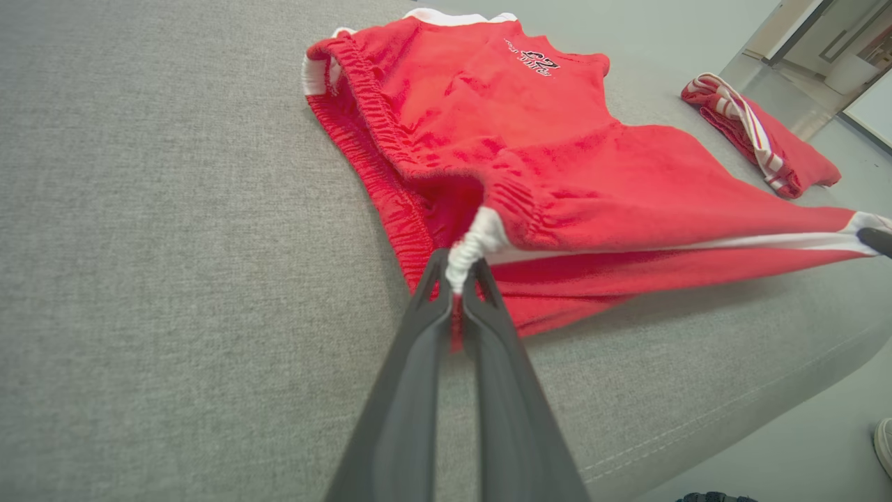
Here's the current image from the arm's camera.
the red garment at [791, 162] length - 17.0cm
